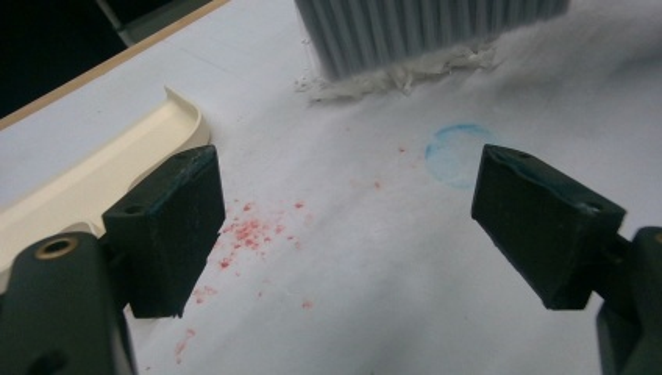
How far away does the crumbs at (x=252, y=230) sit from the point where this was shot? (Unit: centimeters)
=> 19.1 centimeters
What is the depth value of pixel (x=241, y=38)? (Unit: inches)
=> 14.2 inches
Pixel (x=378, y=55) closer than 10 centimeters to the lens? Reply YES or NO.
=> NO
